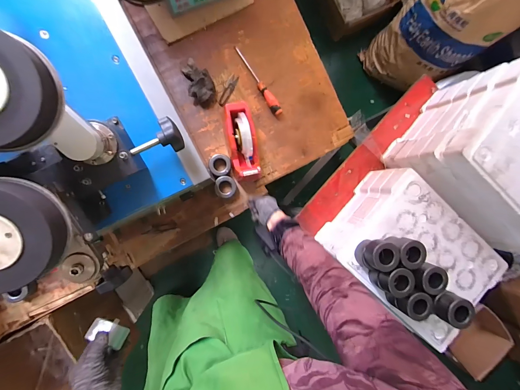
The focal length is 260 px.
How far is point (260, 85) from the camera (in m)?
0.721
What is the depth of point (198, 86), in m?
0.670
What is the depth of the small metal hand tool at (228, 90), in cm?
73.8
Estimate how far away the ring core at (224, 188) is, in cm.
73.1
